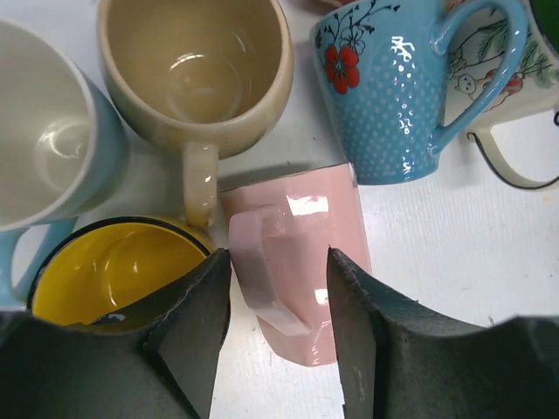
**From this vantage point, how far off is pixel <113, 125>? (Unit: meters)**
0.16

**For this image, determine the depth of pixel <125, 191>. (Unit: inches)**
9

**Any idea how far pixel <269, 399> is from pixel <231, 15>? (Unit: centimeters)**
26

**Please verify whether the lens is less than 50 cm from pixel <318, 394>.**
yes

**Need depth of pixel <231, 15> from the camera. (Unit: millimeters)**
177

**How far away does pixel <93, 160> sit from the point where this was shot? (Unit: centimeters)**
14

